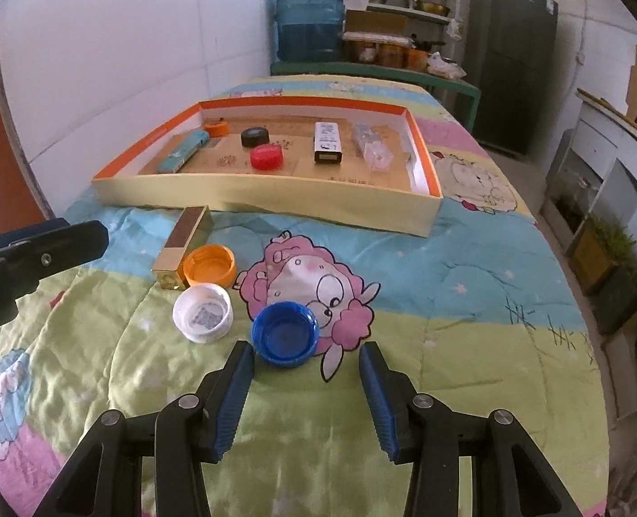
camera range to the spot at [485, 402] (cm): 10.3
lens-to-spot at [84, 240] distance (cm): 9.2
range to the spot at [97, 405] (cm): 9.3
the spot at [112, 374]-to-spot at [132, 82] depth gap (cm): 17.3
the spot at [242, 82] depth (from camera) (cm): 65.8
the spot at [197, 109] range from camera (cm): 34.0
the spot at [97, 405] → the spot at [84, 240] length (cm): 8.4
